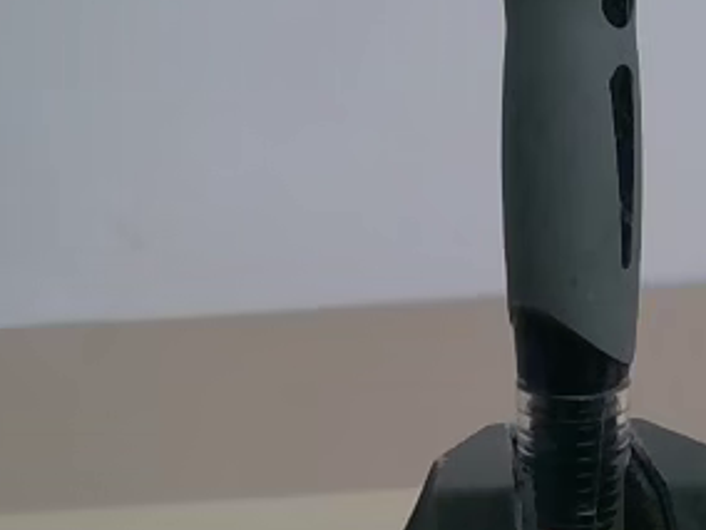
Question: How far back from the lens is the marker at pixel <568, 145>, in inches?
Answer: About 2.9 in.

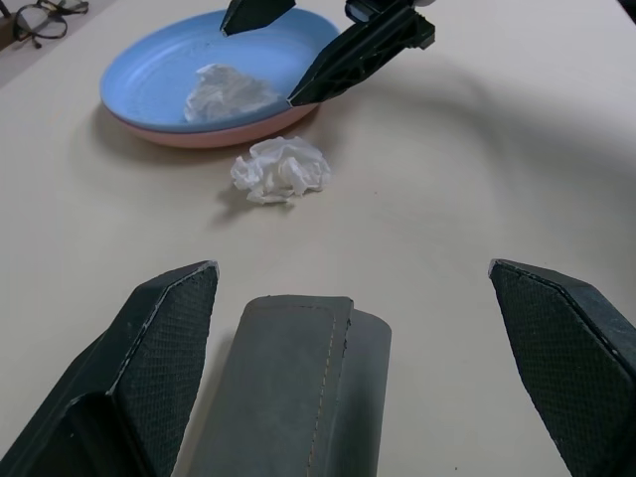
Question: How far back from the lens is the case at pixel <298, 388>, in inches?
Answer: About 5.5 in.

